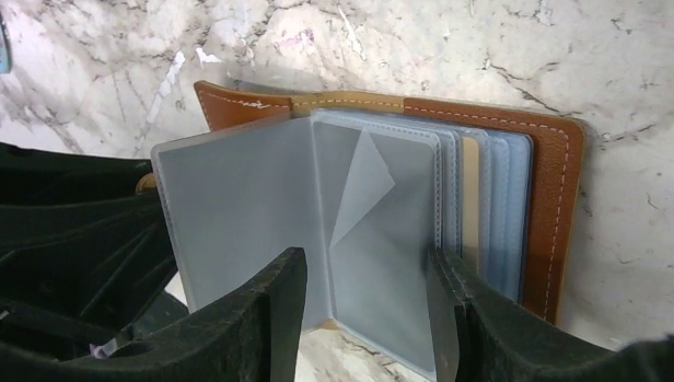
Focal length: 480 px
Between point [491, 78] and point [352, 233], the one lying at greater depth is point [352, 233].
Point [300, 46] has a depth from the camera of 7.0 in.
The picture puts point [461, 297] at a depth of 3.9 in.
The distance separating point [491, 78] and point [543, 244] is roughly 2.0 in.
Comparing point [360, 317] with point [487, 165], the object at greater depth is point [360, 317].
